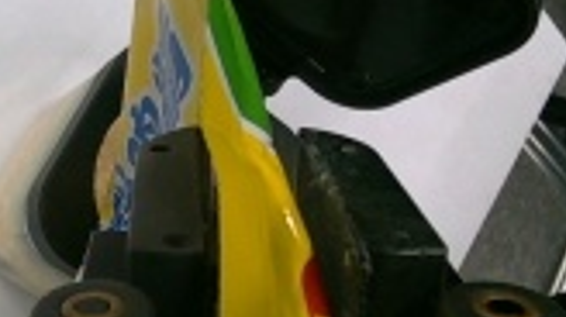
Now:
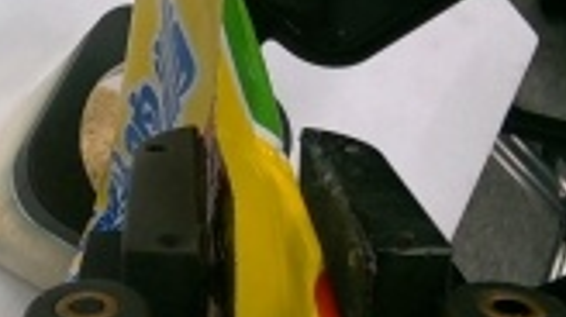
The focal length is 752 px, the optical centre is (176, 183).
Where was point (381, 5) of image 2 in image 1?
[411, 55]
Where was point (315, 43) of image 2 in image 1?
[340, 84]
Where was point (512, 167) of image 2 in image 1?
[534, 151]
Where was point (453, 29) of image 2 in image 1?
hidden
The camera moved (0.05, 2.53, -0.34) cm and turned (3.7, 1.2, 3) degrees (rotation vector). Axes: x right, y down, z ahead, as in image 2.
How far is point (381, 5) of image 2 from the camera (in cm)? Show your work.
Match in image 1: (411, 55)
Lens distortion: small
With the camera's turn undone = (411, 55) rotated by (-3.7, -1.2, -3) degrees = (386, 94)
Parallax in y = 94 - 5 = 89 px
Pixels from centre = 94 - 183 = -89 px
Depth = (focal length * move down - pixels from centre * move ahead) / parallax = (752 * 2.53 - (-89) * (-0.34)) / 89 = (1902.56 - 30.26) / 89 = 1872.3 / 89 = 21.0 cm
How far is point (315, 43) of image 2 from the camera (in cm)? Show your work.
Match in image 1: (340, 84)
Lens distortion: small
With the camera's turn undone = (340, 84) rotated by (-3.7, -1.2, -3) degrees = (318, 125)
Parallax in y = 125 - 43 = 82 px
Pixels from centre = 125 - 183 = -58 px
Depth = (focal length * move down - pixels from centre * move ahead) / parallax = (752 * 2.53 - (-58) * (-0.34)) / 82 = (1902.56 - 19.72) / 82 = 1882.84 / 82 = 23.0 cm
